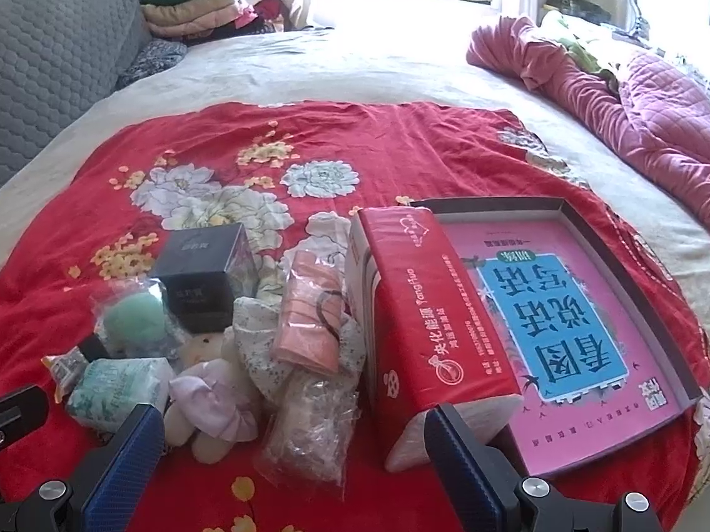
Out of the plush toy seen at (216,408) and the green ball, the wider one in real life is the plush toy.
Going from the green ball seen at (136,321) to the pink booklet seen at (581,335) in camera left/right, up/down and forward/back terms: 0.39 m right, 0.02 m down and 0.01 m forward.
The photo shows the pink booklet, relative to the plush toy, on the right.
Sliding the green ball over to the plush toy would move it in the image in this vertical direction: down.
